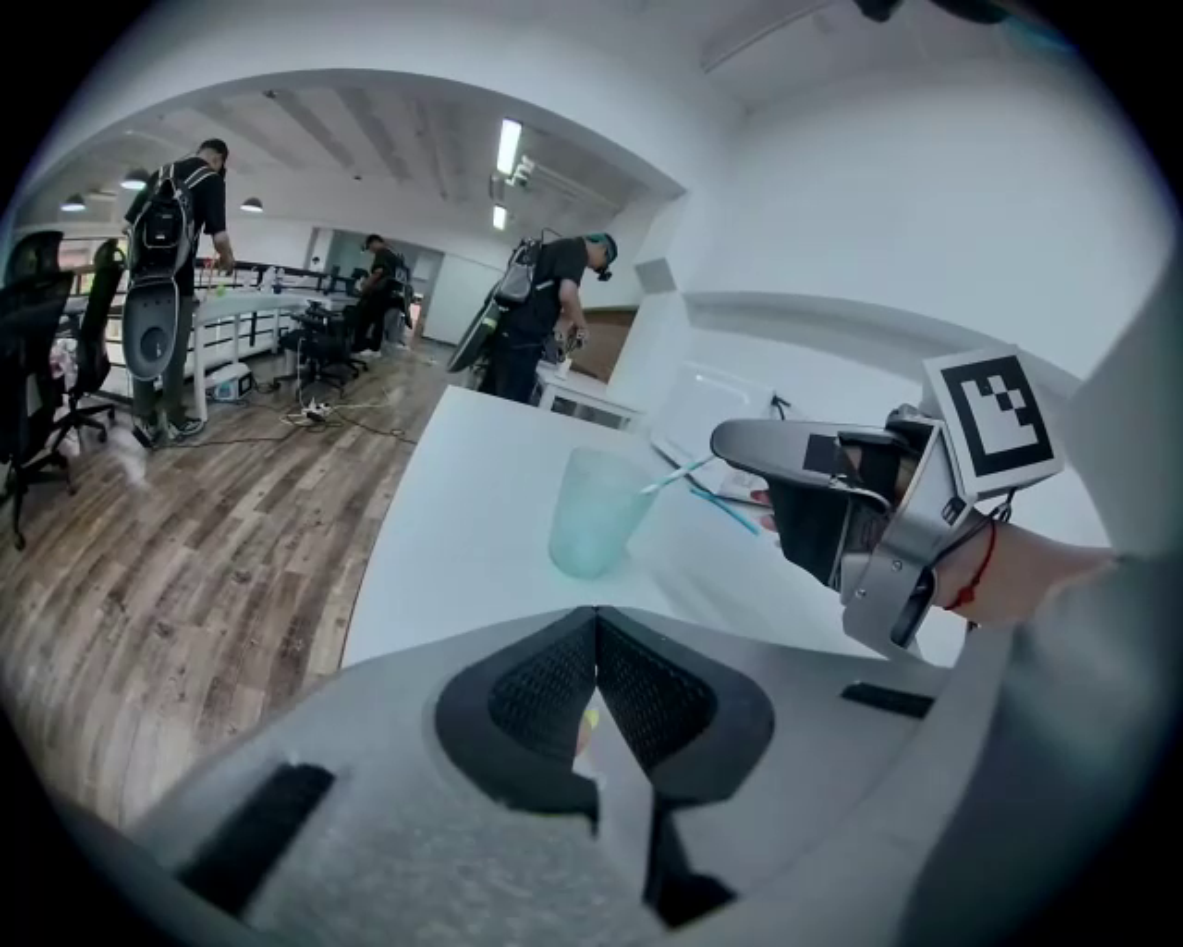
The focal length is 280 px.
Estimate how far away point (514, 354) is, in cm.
135.6
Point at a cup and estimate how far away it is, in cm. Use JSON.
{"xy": [599, 513], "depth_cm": 20.2}
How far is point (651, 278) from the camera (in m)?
1.550
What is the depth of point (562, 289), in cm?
120.6
